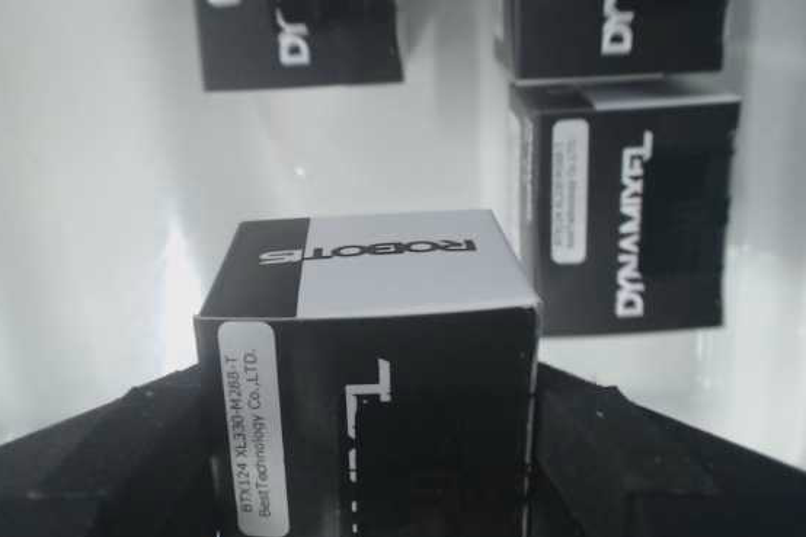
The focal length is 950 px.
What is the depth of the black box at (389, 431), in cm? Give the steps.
Actual size ≈ 4.5 cm
Endpoints: (211, 431), (528, 431)
Apparent size = 528 - 211 = 317 px
Depth = focal length × actual size / apparent size = 950 × 4.5 / 317 = 13.5 cm
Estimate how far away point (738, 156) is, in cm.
26.8
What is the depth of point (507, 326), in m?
0.125
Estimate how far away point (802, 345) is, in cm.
29.1
